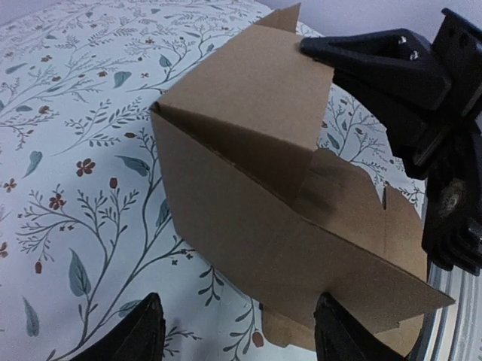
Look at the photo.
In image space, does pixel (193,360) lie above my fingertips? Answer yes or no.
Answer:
no
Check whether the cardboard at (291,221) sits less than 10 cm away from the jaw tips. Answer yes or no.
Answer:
yes
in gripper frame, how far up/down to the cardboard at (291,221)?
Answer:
up: 3.9 cm
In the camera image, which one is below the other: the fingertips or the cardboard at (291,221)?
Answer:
the fingertips
